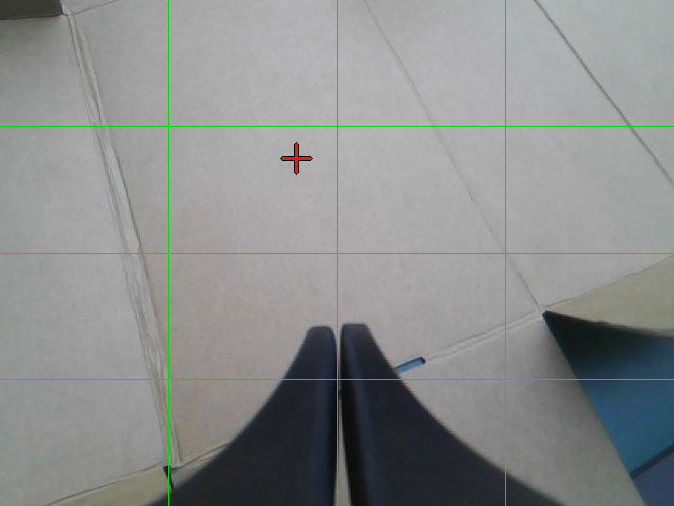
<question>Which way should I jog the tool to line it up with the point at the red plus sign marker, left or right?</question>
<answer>left</answer>
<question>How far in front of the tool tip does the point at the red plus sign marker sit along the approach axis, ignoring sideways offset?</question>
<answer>7.5 inches</answer>
